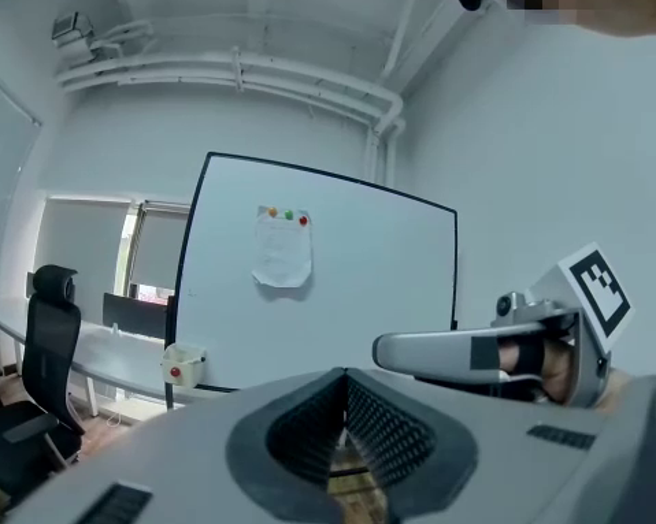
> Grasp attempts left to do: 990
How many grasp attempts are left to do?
There are 990 grasp attempts left to do.
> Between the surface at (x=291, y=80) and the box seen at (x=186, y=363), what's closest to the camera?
The box seen at (x=186, y=363).
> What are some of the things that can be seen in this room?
There is a whiteboard with paper pinned to it, an office chair, a desk, a monitor, window blinds and white pipes.
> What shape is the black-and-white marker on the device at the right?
The black-and-white marker is square.
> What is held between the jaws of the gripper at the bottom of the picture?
Nothing that can be seen
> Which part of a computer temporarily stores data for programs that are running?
RAM
